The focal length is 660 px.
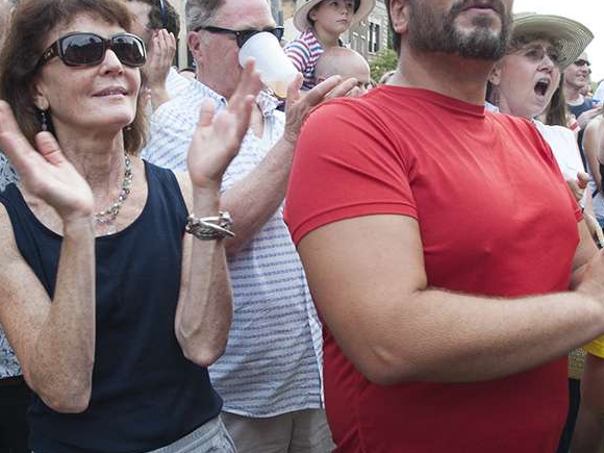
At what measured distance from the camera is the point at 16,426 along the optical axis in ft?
8.06

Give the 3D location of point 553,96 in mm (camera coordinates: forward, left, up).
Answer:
(4076, -1621, 840)

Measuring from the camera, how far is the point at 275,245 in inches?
90.4

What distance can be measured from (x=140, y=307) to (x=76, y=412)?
28 centimetres

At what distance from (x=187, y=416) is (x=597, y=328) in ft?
3.53

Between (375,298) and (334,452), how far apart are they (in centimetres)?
64

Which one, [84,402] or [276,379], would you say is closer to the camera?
[84,402]

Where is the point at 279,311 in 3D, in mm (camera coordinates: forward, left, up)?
(2268, 71, -289)

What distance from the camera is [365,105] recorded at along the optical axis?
1.45 metres

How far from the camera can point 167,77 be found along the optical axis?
3.48 meters

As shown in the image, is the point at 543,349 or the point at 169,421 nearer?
the point at 543,349

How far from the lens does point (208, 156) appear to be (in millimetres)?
1688

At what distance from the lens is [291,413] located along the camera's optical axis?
7.89ft

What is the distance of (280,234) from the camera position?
2312 mm

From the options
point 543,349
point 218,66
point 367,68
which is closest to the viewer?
point 543,349

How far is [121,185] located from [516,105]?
6.87ft

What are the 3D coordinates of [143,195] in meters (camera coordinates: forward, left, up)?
(1.88, 0.44, 0.09)

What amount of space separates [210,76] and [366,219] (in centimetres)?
167

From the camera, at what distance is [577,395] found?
308 cm

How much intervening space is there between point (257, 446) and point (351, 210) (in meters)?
1.39

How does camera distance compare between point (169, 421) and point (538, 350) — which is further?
point (169, 421)

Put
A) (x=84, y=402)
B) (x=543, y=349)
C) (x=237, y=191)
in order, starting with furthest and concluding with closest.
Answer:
1. (x=237, y=191)
2. (x=84, y=402)
3. (x=543, y=349)

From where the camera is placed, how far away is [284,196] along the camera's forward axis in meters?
2.16
